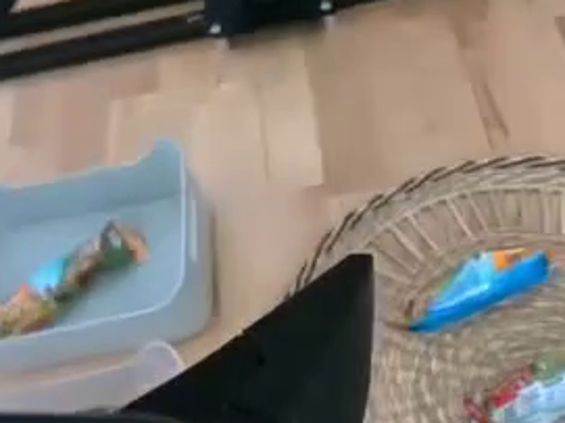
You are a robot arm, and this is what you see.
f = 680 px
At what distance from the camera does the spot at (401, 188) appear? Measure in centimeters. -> Roughly 54.0 centimeters
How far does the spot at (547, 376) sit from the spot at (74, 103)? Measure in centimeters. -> Roughly 48.7 centimeters
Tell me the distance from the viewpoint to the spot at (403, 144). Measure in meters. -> Roughly 0.563 meters
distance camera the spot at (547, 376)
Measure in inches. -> Roughly 16.9 inches
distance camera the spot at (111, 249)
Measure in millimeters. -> Roughly 559 millimeters
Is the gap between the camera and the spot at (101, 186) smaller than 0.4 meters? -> No
